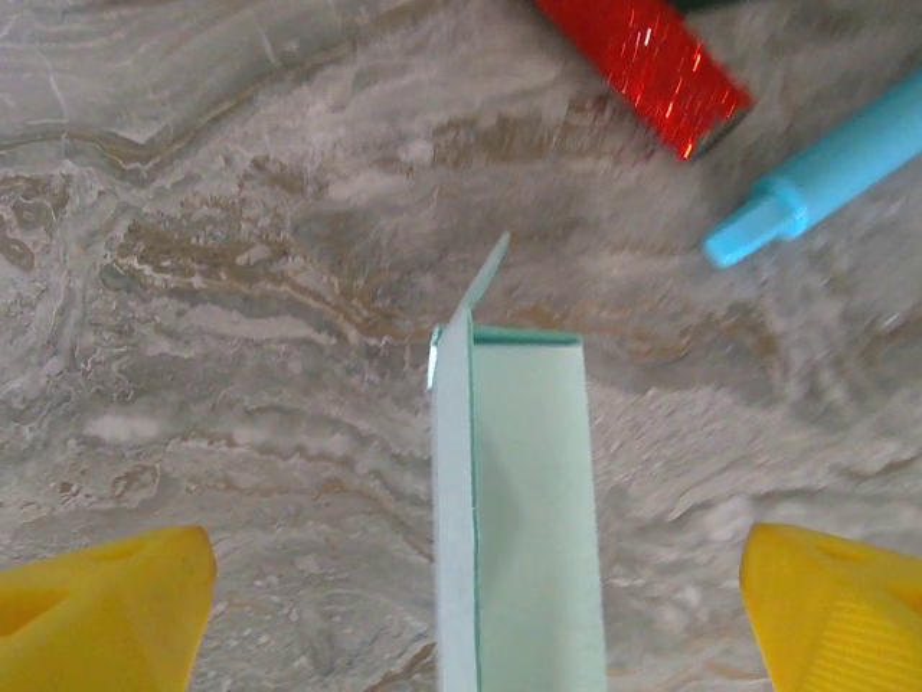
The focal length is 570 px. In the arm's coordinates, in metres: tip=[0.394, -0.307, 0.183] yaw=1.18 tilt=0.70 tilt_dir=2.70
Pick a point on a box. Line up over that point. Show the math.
Box: pixel (526, 490)
Where the gripper would land: (468, 535)
Error right in the picture ≈ 0.015 m
Error up in the picture ≈ 0.011 m
Picture right, in the arm's axes = (cos(yaw), sin(yaw)) = (cos(1.18), sin(1.18)) = (0.381, 0.925)
Picture up, in the arm's axes = (-sin(yaw), cos(yaw)) = (-0.925, 0.381)
Move = error right × picture right + error up × picture up = 0.015 × (0.381, 0.925) + 0.011 × (-0.925, 0.381) = (-0.004, 0.018) m
Target = tip + move = (0.394, -0.307) + (-0.004, 0.018) = (0.390, -0.289) m
Distance to move = √((-0.004)² + 0.018²) = 0.018 m
Lined up before the move (within 0.02 m)? 0.018 < 0.02, so yes
